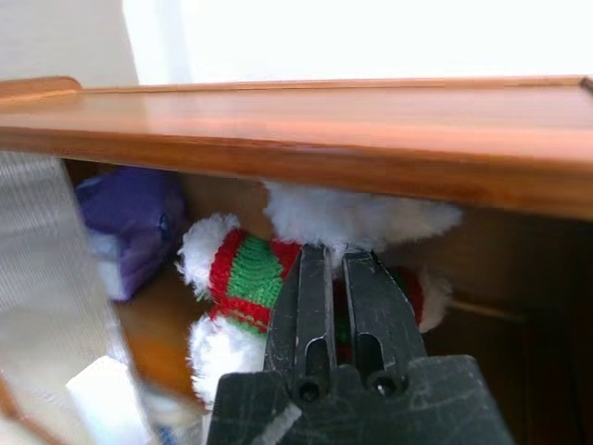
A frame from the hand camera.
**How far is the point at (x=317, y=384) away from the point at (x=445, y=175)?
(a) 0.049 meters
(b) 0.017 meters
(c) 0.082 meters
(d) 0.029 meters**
a

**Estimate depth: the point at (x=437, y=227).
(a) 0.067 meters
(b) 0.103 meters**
b

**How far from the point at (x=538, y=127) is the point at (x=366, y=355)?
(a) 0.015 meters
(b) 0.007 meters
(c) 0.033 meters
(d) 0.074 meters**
d

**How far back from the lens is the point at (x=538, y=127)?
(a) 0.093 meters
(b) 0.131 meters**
a

